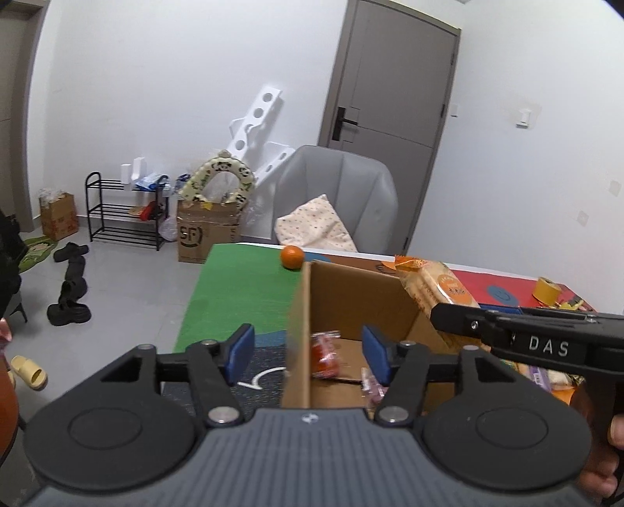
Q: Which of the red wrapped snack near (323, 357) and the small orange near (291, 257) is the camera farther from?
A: The small orange, by depth.
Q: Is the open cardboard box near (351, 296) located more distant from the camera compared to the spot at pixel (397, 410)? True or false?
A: true
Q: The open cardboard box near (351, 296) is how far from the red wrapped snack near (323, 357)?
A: Roughly 0.078 meters in a straight line.
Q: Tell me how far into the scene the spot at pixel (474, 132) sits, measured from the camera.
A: It's roughly 1.466 meters from the lens.
